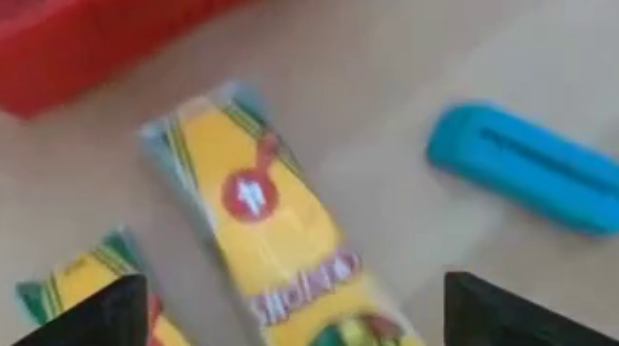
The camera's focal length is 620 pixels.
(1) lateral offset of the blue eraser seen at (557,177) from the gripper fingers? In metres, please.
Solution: 0.081 to the right
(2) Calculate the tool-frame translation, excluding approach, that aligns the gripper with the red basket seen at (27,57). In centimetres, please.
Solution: 6.3 to the left / 3.3 up
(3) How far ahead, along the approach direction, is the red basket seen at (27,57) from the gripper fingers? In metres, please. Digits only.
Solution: 0.064
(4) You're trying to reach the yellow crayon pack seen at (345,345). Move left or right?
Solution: right
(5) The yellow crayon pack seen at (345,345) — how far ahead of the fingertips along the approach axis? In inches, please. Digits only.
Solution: 1.3
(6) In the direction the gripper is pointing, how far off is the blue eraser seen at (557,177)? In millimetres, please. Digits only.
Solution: 68
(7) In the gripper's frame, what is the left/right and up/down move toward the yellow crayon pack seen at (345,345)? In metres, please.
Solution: 0.017 to the right / 0.033 down
